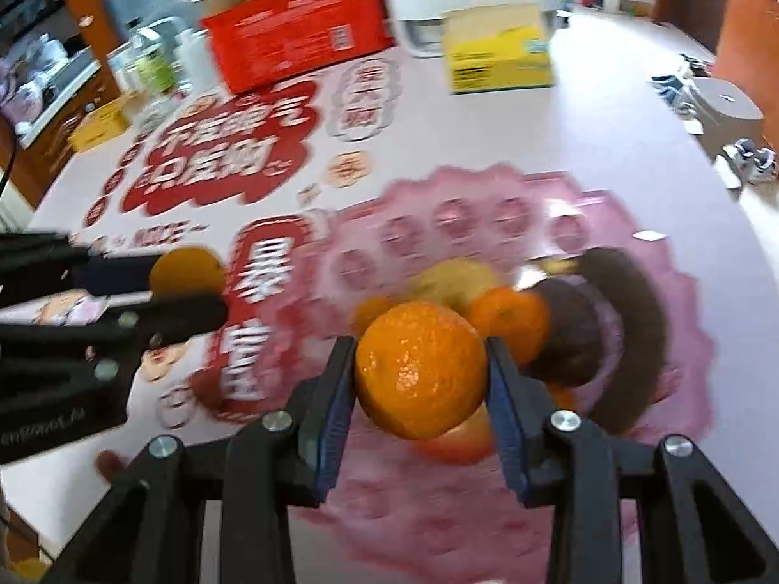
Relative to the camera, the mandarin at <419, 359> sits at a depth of 9.7 cm.
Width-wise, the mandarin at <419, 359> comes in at 3.6 cm.
